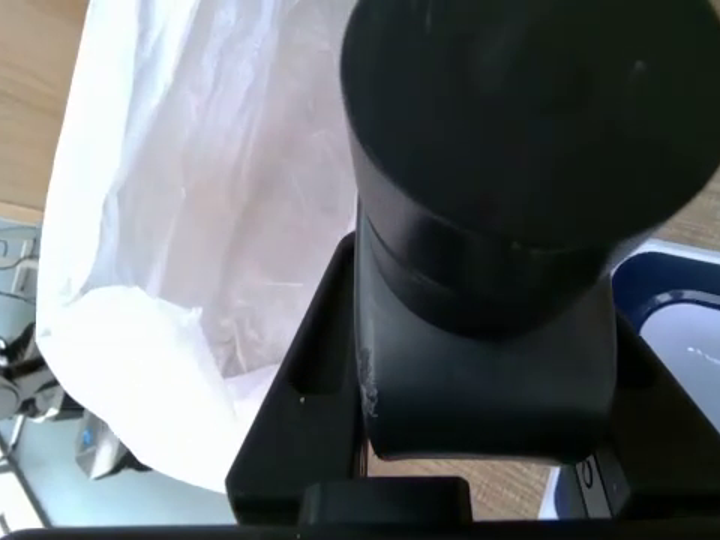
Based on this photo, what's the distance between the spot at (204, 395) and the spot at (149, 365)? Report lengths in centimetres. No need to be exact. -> roughly 4 cm
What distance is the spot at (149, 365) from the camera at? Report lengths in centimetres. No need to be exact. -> roughly 24 cm
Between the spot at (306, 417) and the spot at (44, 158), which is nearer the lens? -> the spot at (306, 417)
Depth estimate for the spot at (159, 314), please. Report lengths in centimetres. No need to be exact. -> roughly 25 cm
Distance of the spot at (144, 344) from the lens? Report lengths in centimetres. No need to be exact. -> roughly 24 cm
